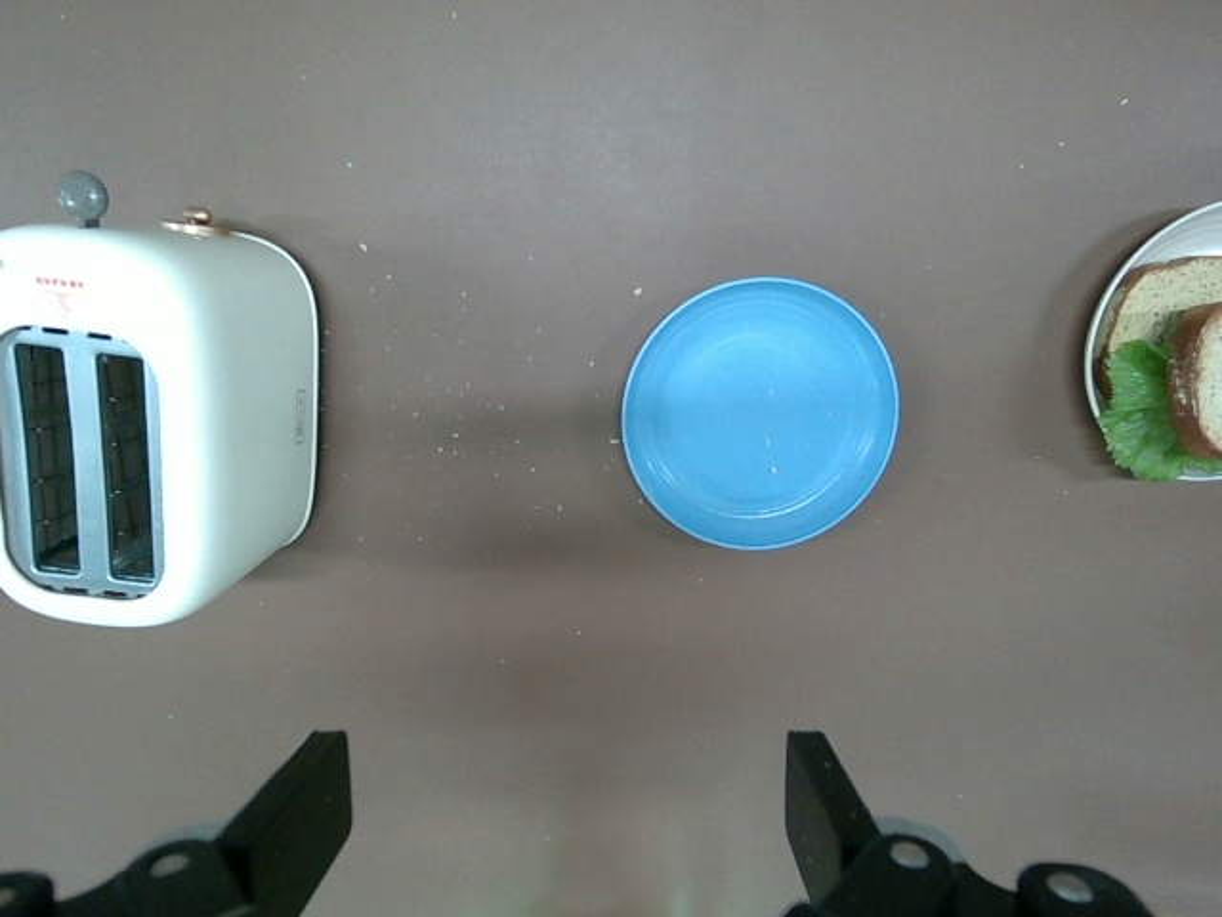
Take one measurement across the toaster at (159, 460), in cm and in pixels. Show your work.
Actual size ~ 22.1 cm
Edges: (159, 228), (159, 623)
Size in pixels = 623 - 228 = 395 px
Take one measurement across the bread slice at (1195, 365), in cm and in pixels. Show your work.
Actual size ~ 9.9 cm
Edges: (1195, 308), (1195, 455)
Size in pixels = 455 - 308 = 147 px
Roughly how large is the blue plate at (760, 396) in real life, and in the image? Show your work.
Actual size ~ 19.8 cm
Edges: (623, 413), (898, 413)
Size in pixels = 898 - 623 = 275 px
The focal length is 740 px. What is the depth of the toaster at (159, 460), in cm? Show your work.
Distance from the camera = focal length * actual size / size in pixels = 740 * 22.1 / 395 = 41.4 cm
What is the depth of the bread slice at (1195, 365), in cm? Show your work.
Distance from the camera = focal length * actual size / size in pixels = 740 * 9.9 / 147 = 49.8 cm
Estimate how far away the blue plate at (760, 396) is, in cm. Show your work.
Distance from the camera = focal length * actual size / size in pixels = 740 * 19.8 / 275 = 53.3 cm
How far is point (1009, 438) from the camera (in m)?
0.559
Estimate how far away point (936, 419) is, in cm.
55.5
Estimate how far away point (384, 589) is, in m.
0.593
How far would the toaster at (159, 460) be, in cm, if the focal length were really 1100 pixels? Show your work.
Distance from the camera = focal length * actual size / size in pixels = 1100 * 22.1 / 395 = 61.5 cm
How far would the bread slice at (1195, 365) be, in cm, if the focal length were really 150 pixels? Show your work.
Distance from the camera = focal length * actual size / size in pixels = 150 * 9.9 / 147 = 10.1 cm
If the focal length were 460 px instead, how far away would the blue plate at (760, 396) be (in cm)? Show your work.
Distance from the camera = focal length * actual size / size in pixels = 460 * 19.8 / 275 = 33.1 cm
